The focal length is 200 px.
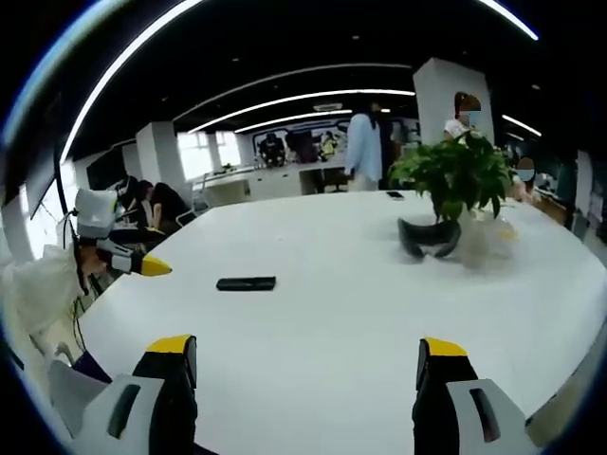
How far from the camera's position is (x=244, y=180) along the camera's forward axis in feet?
9.564

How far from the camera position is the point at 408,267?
1.391 ft

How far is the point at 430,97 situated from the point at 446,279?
3077 millimetres

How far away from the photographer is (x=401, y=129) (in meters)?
3.188

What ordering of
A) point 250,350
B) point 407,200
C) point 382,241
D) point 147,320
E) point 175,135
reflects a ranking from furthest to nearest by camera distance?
point 175,135 → point 407,200 → point 382,241 → point 147,320 → point 250,350

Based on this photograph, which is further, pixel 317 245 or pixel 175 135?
pixel 175 135

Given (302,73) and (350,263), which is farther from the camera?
(302,73)

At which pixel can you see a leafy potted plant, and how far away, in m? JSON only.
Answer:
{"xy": [450, 180], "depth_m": 0.354}

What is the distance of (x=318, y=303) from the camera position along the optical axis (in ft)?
1.222

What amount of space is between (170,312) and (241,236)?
40.4cm

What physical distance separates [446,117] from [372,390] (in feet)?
9.782

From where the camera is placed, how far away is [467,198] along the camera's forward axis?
34.7cm

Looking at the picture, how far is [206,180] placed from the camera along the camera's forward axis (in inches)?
118.45

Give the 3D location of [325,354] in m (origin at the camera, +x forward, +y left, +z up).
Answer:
(0.269, -0.031, -0.170)

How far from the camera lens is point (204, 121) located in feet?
12.082

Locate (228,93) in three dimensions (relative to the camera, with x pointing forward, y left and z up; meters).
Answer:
(2.831, 1.475, 2.861)

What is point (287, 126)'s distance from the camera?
417.7 centimetres

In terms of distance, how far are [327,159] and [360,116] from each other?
6.010 feet
